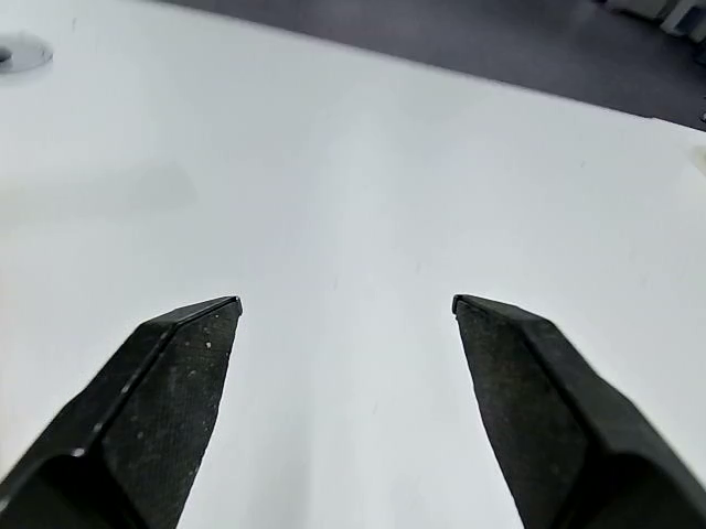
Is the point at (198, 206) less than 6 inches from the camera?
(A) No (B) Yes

(A) No

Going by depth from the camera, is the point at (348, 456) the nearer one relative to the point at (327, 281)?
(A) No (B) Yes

(B) Yes

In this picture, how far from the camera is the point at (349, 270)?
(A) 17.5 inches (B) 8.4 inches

(B) 8.4 inches

